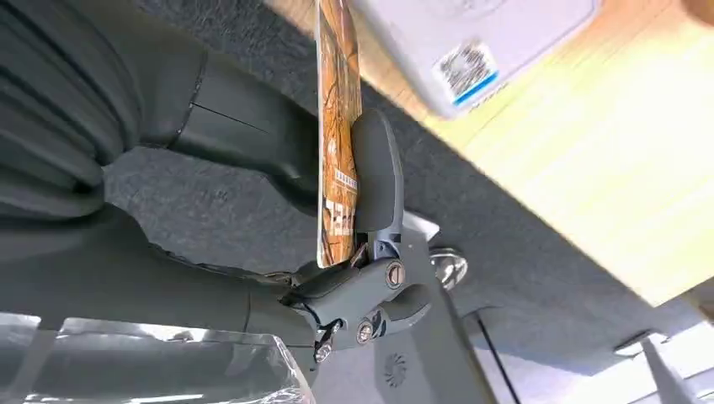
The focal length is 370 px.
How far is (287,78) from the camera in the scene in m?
0.90

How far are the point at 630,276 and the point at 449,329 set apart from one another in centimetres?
76.5

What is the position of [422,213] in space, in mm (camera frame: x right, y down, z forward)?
(249, 35, 1403)

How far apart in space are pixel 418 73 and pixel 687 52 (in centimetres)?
18.0

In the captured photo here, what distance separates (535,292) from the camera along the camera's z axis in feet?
6.75

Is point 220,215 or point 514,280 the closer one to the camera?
point 220,215

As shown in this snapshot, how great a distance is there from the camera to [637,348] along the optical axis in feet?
10.16

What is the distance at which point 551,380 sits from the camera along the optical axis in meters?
3.25

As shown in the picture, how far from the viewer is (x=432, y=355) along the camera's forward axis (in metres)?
1.00

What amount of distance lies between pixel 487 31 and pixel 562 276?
218.8cm

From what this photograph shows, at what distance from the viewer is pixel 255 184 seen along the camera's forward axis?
45.03 inches

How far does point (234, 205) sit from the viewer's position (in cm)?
118.7

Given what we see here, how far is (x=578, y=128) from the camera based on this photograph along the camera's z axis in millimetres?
237

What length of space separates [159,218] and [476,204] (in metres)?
1.14

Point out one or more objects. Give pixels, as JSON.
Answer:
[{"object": "card", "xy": [337, 135]}]

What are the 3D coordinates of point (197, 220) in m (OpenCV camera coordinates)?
(-0.526, 0.055, 1.195)

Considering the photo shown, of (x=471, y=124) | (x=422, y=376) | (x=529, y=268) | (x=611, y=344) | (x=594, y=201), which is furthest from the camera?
(x=611, y=344)
